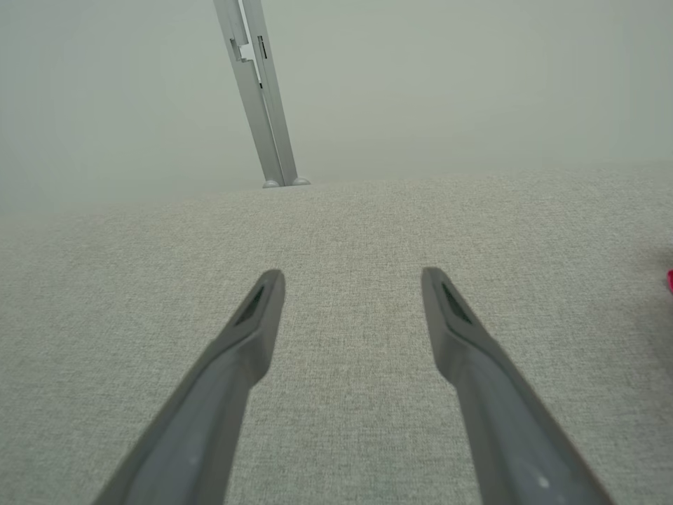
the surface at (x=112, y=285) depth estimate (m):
0.287
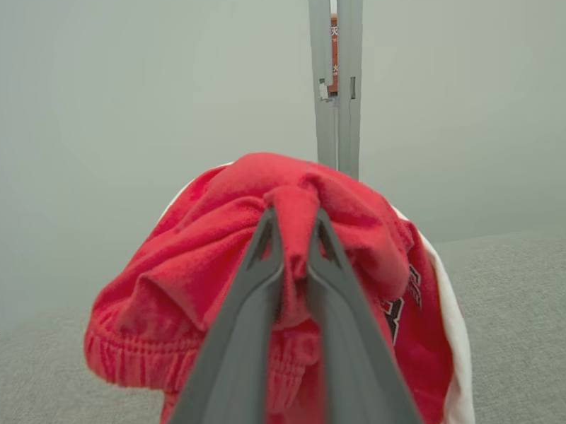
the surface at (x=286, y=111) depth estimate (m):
0.558
